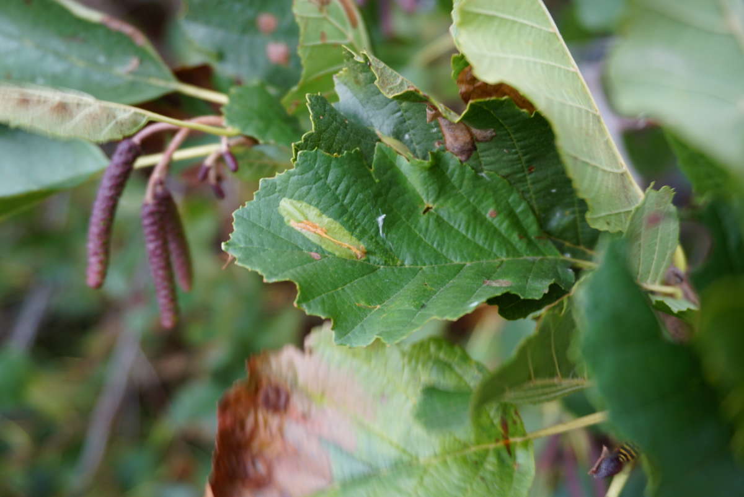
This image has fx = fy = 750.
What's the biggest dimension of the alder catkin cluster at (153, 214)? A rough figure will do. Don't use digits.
Four centimetres.

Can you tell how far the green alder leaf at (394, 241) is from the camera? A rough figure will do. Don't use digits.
Thirteen centimetres.

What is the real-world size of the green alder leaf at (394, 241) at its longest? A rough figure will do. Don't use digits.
Six centimetres.

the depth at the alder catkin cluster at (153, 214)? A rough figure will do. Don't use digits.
Fifteen centimetres.

